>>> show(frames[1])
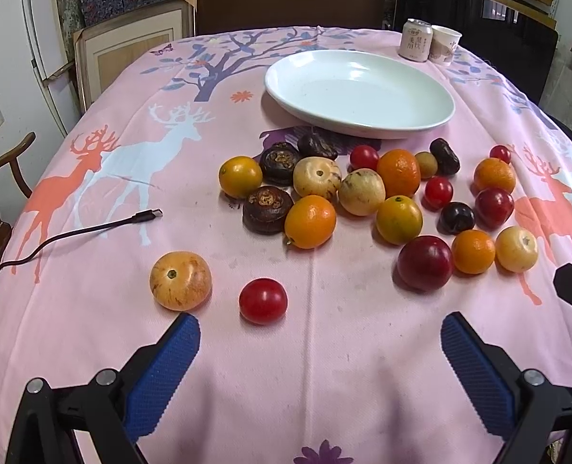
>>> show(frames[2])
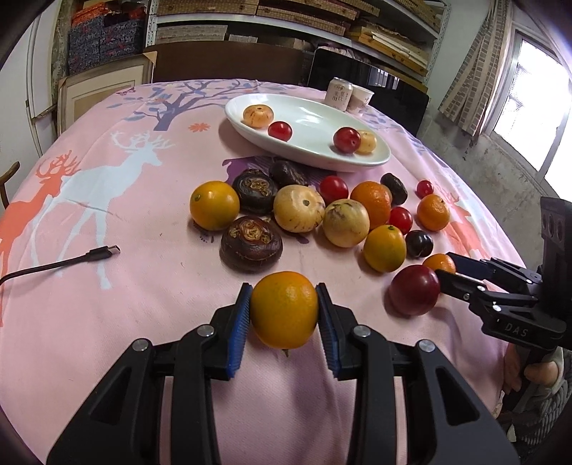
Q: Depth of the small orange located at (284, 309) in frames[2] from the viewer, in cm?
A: Maybe 9.6 cm.
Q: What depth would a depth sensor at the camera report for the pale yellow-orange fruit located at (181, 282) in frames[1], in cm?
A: Roughly 18.2 cm.
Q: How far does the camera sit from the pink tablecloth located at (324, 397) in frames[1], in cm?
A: The pink tablecloth located at (324, 397) in frames[1] sits about 15.5 cm away.
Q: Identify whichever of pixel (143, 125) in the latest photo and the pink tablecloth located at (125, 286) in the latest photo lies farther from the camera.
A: That would be pixel (143, 125) in the latest photo.
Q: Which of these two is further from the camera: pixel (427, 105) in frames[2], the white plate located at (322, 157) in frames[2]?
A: Probably pixel (427, 105) in frames[2].
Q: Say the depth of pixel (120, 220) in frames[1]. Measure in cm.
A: Approximately 24.9 cm.
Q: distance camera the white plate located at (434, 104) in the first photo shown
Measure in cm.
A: Depth: 34.1 cm.
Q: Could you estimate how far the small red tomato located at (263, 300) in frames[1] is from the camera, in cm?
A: 17.6 cm.
